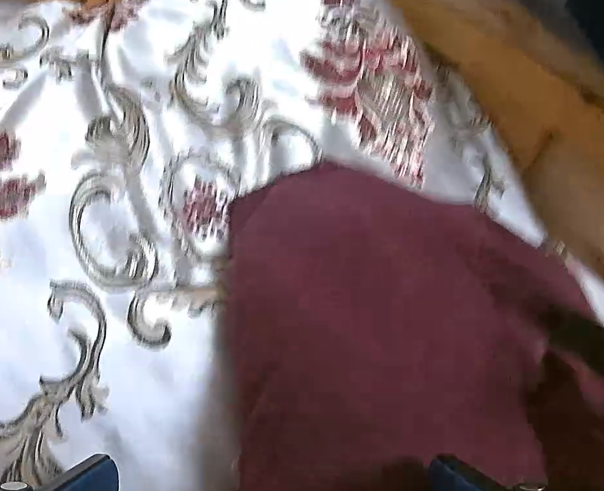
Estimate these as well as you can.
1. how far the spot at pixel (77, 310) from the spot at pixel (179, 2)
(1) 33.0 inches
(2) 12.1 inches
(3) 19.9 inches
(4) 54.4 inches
(2) 12.1 inches
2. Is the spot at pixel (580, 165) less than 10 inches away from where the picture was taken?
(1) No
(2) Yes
(1) No
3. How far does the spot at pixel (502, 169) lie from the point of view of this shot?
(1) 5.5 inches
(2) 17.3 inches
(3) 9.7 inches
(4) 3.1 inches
(2) 17.3 inches
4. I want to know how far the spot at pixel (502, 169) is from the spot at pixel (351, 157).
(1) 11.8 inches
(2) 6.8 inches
(2) 6.8 inches
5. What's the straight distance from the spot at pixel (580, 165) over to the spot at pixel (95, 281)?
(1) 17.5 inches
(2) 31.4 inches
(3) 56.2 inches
(1) 17.5 inches
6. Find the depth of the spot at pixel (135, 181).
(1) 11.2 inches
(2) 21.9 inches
(1) 11.2 inches
